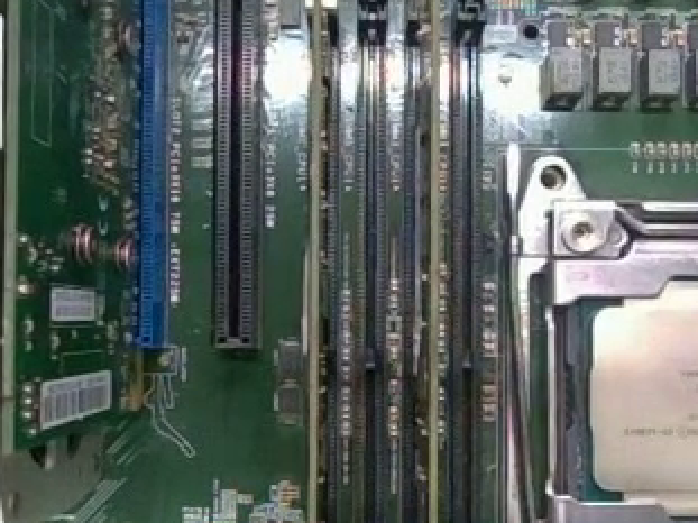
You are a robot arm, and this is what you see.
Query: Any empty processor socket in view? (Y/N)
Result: N
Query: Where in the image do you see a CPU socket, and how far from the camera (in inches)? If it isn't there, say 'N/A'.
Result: (696,400), 7.1 inches
